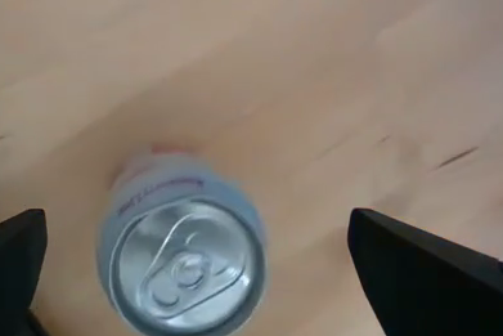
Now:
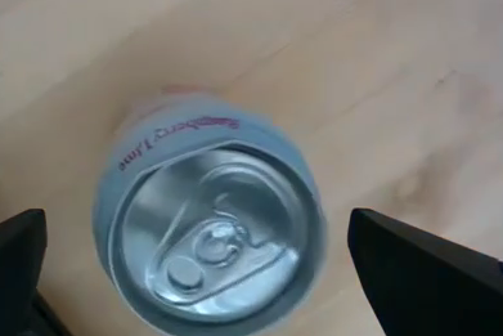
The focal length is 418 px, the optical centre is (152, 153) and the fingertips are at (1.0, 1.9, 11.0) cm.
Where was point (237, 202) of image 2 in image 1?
[203, 240]
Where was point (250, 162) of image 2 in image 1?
[213, 211]
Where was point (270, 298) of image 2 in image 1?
[230, 313]
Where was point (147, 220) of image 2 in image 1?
[137, 254]
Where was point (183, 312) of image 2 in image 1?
[164, 324]
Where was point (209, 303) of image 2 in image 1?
[184, 316]
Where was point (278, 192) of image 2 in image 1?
[233, 233]
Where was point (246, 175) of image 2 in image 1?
[210, 220]
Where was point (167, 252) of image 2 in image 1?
[152, 278]
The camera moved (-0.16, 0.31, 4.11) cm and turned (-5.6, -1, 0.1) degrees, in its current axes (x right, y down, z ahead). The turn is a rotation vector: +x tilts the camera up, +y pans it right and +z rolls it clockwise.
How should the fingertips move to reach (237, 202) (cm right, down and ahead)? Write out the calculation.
In image 1: (203, 240)
Lens distortion: small
With the camera's turn undone = (203, 240) rotated by (5.6, 1, -0.1) degrees = (210, 198)
Parallax in x = 210 − 237 = -27 px
Pixels from centre = 210 − 152 = 58 px
Depth = (focal length × move right − pixels from centre × move ahead) / parallax = (418 × (-0.16) − 58 × 4.11) / (-27) = (-66.88 − 238.38) / (-27) = -305.26 / (-27) = 11.3 cm
Right of the camera = (x − centre x) × depth / focal length = (237 − 152) × 11.3 / 418 = 2.3 cm
Down from the camera = (y − centre y) × depth / focal length = (202 − 153) × 11.3 / 418 = 1.3 cm
From the fingertips = (right, down, depth) − fingertips = (2.3, 1.3, 11.3) − (1.0, 1.9, 11.0) = (1.3, -0.6, 0.3) cm
Is that point where the fingertips would close? maybe
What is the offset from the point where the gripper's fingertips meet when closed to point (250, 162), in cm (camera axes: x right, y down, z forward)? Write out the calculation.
In image 1: (213, 211)
Lens distortion: small
With the camera's turn undone = (213, 211) rotated by (5.6, 1, -0.1) degrees = (220, 170)
Parallax in x = 220 − 250 = -30 px
Pixels from centre = 220 − 152 = 68 px
Depth = (focal length × move right − pixels from centre × move ahead) / parallax = (418 × (-0.16) − 68 × 4.11) / (-30) = (-66.88 − 279.48) / (-30) = -346.36 / (-30) = 11.5 cm
Right of the camera = (x − centre x) × depth / focal length = (250 − 152) × 11.5 / 418 = 2.7 cm
Down from the camera = (y − centre y) × depth / focal length = (162 − 153) × 11.5 / 418 = 0.2 cm
From the fingertips = (right, down, depth) − fingertips = (2.7, 0.2, 11.5) − (1.0, 1.9, 11.0) = (1.7, -1.7, 0.5) cm
Is that point where the fingertips would close? maybe
